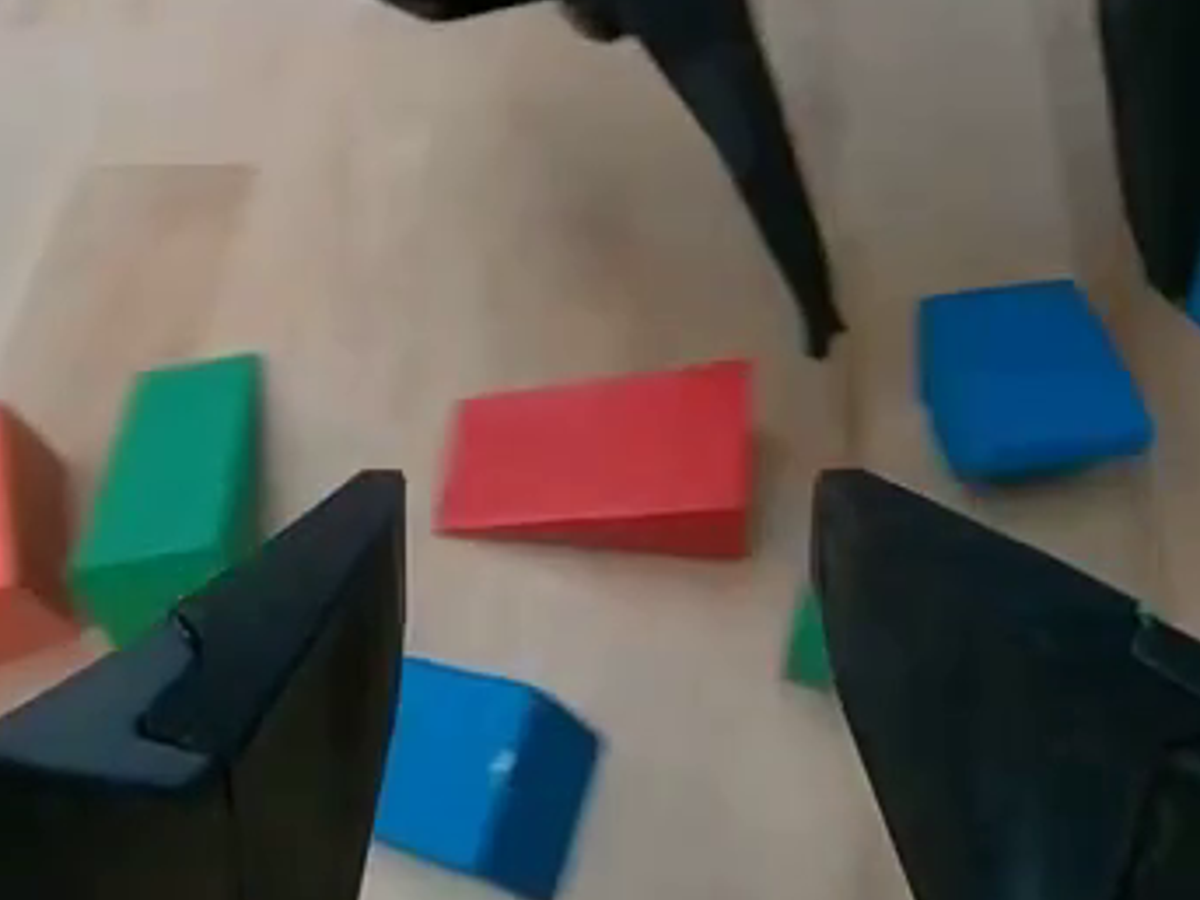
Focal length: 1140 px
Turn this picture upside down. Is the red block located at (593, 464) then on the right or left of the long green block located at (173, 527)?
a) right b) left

b

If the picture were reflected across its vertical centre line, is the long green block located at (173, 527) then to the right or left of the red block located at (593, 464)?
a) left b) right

b

